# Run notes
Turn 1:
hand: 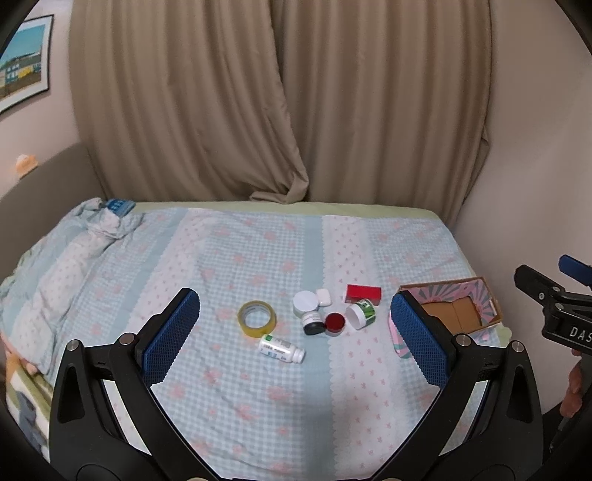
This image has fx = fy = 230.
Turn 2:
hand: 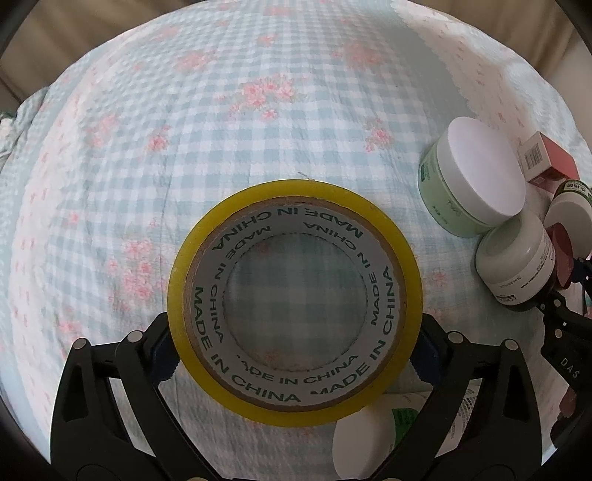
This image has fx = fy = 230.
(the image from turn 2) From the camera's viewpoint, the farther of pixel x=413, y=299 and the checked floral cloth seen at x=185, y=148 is the checked floral cloth seen at x=185, y=148.
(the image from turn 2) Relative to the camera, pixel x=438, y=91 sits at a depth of 15.2 cm.
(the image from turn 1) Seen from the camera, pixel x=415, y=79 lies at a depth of 68.1 cm.
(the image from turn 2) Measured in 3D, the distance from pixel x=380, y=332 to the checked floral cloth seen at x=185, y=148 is 16.1 cm.
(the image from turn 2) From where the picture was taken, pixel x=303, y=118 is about 14.6 cm away.
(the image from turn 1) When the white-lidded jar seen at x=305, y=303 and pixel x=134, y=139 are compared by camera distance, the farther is pixel x=134, y=139.
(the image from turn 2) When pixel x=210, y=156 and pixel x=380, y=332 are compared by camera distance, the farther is pixel x=210, y=156.
